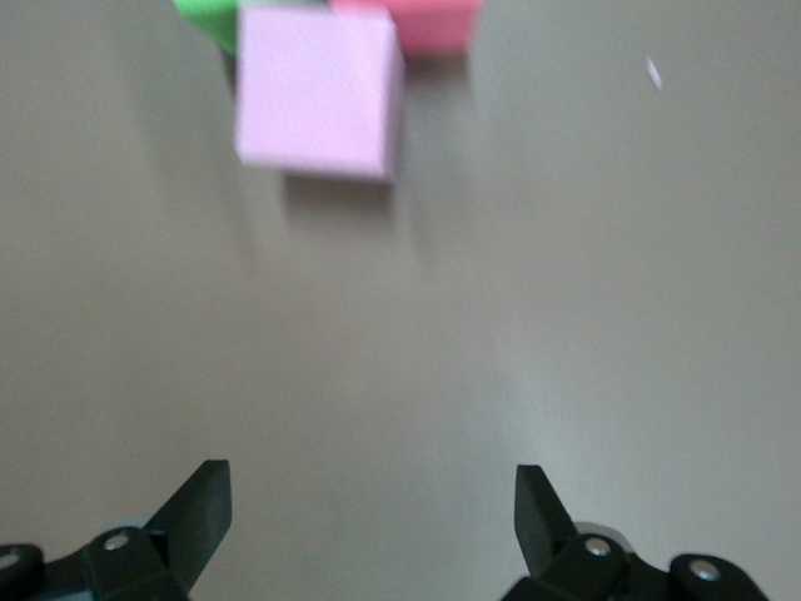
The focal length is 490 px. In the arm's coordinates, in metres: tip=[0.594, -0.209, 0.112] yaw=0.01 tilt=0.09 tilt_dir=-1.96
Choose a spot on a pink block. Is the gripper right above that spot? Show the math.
Pink block: at (321, 92)
Where the gripper would land: (393, 379)
Error right in the picture ~ -0.023 m
Error up in the picture ~ 0.140 m
Picture right, in the arm's axes = (cos(yaw), sin(yaw)) = (cos(0.01), sin(0.01)) = (1.000, 0.010)
Picture up, in the arm's axes = (-sin(yaw), cos(yaw)) = (-0.010, 1.000)
Move = error right * picture right + error up * picture up = -0.023 * (1.000, 0.010) + 0.140 * (-0.010, 1.000) = (-0.024, 0.140) m
Goal = tip + move = (0.594, -0.209) + (-0.024, 0.140) = (0.570, -0.069) m
Length of the move = sqrt((-0.024)**2 + 0.140**2) = 0.142 m
Lined up (within 0.02 m)? 0.142 >= 0.02, so no
